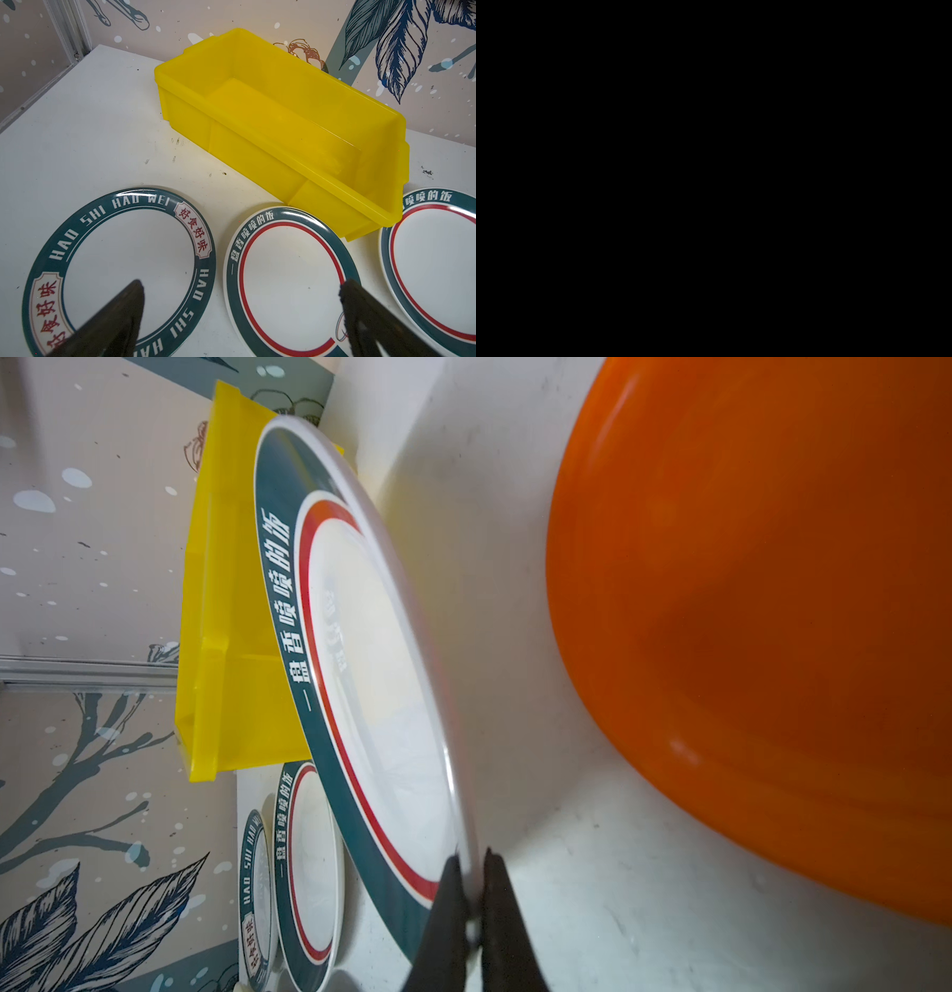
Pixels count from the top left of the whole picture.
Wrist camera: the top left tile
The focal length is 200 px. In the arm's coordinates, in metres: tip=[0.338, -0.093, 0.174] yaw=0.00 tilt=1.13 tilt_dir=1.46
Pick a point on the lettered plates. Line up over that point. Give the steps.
Lettered plates: at (129, 247)
Where the gripper would land: (205, 317)
Gap right in the image ≈ -0.095 m
Gap up in the image ≈ 0.064 m
Image right, in the arm's axes = (cos(yaw), sin(yaw)) = (cos(0.00), sin(0.00)) = (1.000, 0.000)
Image up, in the arm's axes = (-sin(yaw), cos(yaw)) = (0.000, 1.000)
Move = gap right × image right + gap up × image up = -0.095 × (1.000, 0.000) + 0.064 × (0.000, 1.000) = (-0.095, 0.064) m
Goal = tip + move = (0.338, -0.093) + (-0.095, 0.064) = (0.243, -0.029) m
Length of the move = √((-0.095)² + 0.064²) = 0.115 m
Lined up already (within 0.02 m)? 0.115 ≥ 0.02, so no
